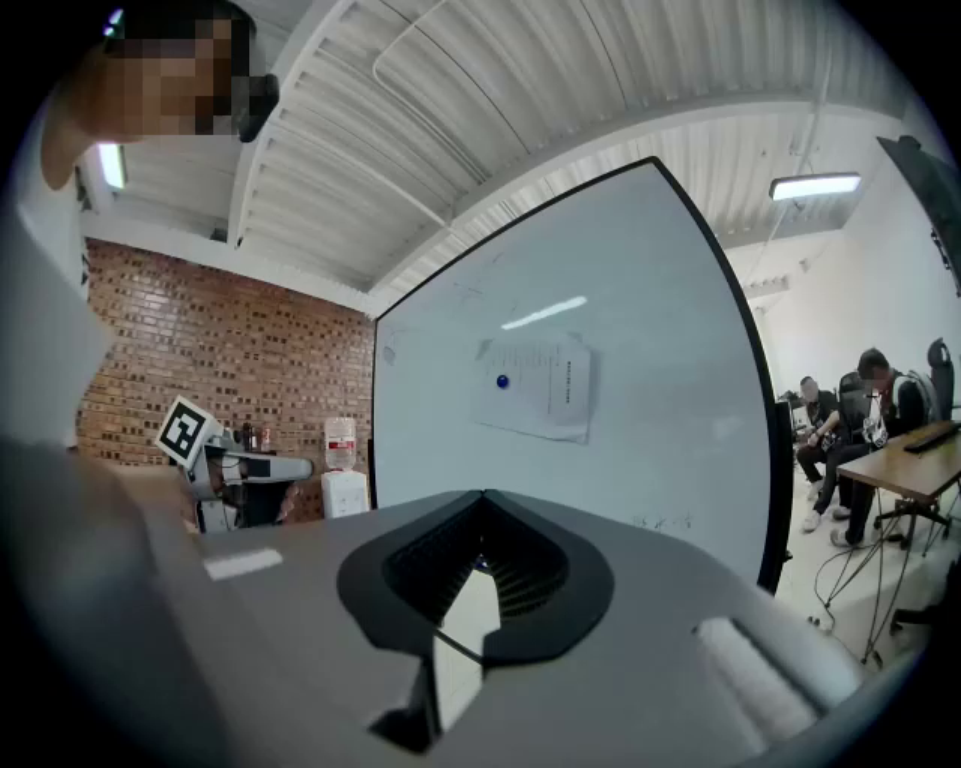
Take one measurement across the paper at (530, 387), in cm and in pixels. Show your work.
Physical size: about 19.6 cm
Edge pixels: (529, 434), (532, 342)
Apparent size = sqrt((532 - 529)^2 + (434 - 342)^2) = 92 px
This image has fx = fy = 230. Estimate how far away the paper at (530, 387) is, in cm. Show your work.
Distance from the camera = focal length * physical size / apparent size = 230 * 19.6 / 92 = 49.0 cm
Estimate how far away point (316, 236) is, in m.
1.467
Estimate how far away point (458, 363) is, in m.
0.618
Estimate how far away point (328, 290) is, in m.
1.904
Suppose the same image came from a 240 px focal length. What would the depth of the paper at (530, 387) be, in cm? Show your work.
Distance from the camera = focal length * physical size / apparent size = 240 * 19.6 / 92 = 51.1 cm
